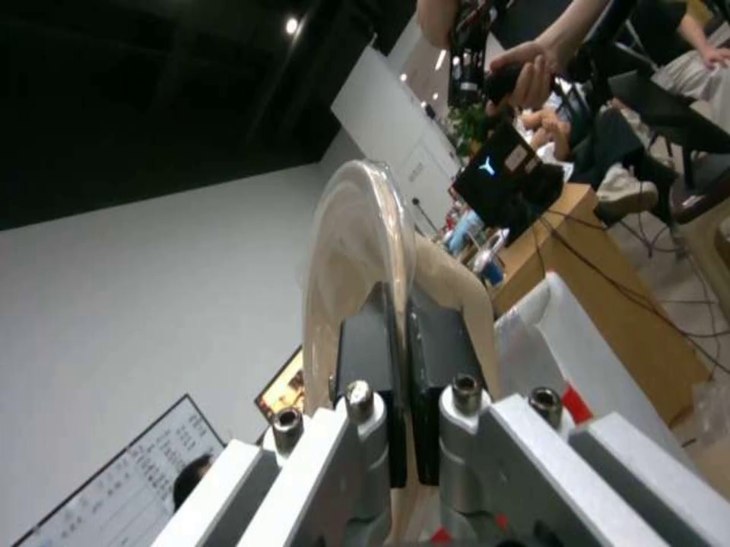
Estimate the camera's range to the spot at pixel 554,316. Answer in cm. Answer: 28.3cm
